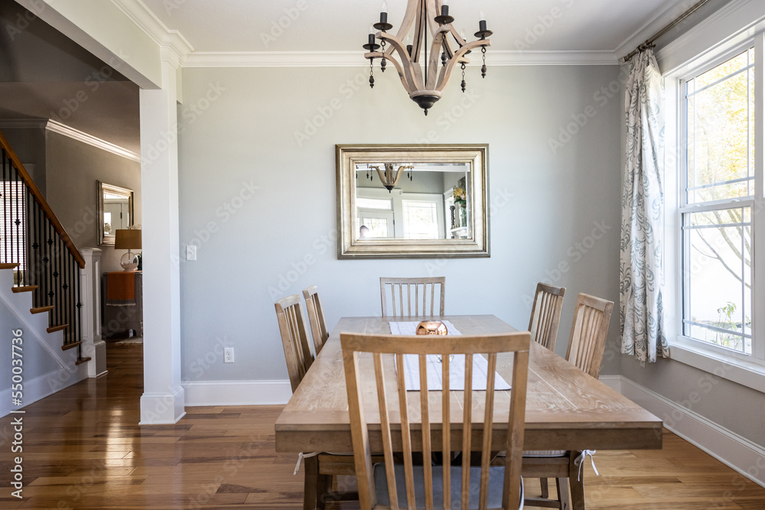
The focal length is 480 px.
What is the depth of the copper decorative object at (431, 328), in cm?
201.8
